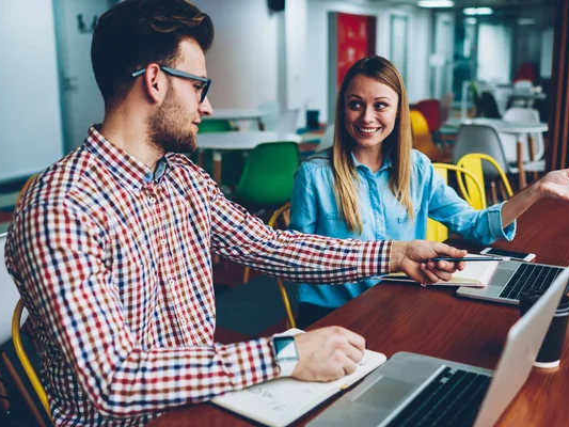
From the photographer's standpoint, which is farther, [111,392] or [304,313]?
[304,313]

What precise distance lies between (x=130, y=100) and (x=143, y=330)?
0.44 meters

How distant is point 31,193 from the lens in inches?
40.7

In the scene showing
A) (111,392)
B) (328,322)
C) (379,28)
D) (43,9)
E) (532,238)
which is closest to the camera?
(111,392)

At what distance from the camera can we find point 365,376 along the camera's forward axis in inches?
40.2

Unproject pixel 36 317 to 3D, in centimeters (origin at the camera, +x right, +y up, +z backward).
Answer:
(-45, -19, -112)

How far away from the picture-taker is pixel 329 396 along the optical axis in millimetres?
954

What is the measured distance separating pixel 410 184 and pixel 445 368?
105 cm

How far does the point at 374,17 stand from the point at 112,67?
48.4ft

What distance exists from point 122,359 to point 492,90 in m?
12.0

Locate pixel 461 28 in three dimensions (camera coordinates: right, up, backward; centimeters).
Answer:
(500, 523, -1753)

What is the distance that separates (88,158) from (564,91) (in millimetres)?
3167

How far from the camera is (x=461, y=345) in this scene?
1140 millimetres

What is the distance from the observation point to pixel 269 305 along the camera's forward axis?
137 inches

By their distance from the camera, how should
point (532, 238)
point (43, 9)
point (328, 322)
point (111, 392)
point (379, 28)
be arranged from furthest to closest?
point (379, 28) > point (43, 9) > point (532, 238) > point (328, 322) > point (111, 392)

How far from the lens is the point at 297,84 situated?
1181 cm

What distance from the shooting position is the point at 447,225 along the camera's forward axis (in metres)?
2.02

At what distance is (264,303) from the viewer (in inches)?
139

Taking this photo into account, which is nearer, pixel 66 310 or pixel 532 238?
pixel 66 310

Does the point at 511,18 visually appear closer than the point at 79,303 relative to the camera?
No

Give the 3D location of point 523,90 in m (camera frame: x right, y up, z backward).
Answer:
(4.21, 2.17, -10.94)

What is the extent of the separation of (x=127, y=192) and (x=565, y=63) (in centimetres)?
310

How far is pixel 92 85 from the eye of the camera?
24.5 ft
